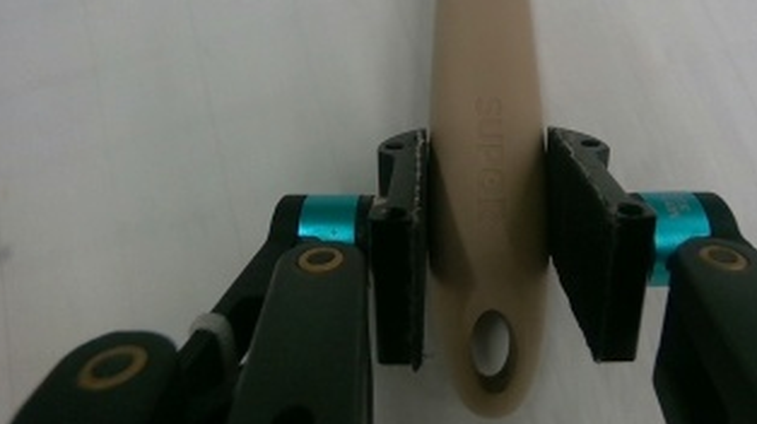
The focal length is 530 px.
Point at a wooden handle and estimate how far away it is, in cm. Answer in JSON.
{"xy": [488, 251], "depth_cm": 8.5}
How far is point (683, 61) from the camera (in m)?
0.121
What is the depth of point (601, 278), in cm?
7.2
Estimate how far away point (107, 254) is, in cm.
10.6
